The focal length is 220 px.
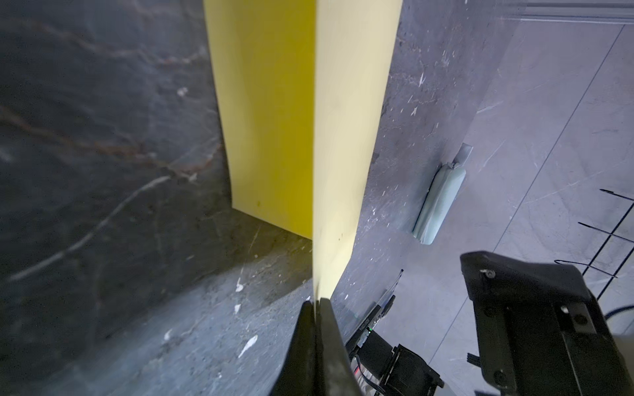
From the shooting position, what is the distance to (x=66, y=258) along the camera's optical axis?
0.05 metres

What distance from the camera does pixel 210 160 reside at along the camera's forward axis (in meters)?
0.07

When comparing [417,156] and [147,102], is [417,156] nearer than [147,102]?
No

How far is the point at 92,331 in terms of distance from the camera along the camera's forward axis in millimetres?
59

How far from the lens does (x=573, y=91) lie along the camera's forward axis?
1.670ft

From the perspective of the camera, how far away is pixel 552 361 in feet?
0.45

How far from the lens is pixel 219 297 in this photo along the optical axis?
9.2 centimetres

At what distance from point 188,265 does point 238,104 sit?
0.05 metres

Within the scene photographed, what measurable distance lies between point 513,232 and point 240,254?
0.74 metres

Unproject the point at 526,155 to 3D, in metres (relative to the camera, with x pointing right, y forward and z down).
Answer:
(0.534, 0.560, -0.076)

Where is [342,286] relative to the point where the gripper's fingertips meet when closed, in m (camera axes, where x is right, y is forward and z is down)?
(0.029, 0.138, 0.046)

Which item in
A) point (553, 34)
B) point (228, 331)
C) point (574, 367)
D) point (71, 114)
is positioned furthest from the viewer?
point (553, 34)

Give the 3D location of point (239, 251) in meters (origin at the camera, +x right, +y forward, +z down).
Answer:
(-0.031, 0.090, 0.024)

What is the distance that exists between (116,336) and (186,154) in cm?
5.4

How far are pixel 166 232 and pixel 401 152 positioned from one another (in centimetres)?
19.1

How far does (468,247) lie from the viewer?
63.5 centimetres

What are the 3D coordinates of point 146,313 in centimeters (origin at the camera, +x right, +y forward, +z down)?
(-5.3, 6.9, 3.7)

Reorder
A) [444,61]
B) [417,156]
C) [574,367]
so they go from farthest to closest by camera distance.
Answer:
[417,156], [444,61], [574,367]

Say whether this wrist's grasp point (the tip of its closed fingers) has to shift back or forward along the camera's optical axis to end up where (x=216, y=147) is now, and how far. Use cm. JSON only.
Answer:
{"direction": "back", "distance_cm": 2.9}

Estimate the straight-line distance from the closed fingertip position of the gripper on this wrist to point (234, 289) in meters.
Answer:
0.04

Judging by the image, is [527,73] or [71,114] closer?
[71,114]

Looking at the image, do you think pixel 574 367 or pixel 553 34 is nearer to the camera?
pixel 574 367

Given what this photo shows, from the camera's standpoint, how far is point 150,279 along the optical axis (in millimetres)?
65

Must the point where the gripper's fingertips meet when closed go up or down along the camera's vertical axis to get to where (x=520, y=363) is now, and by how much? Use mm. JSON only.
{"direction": "down", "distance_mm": 58}

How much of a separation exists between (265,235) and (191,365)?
6.0cm

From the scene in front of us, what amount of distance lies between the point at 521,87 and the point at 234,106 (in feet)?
2.51

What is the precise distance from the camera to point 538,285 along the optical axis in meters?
0.13
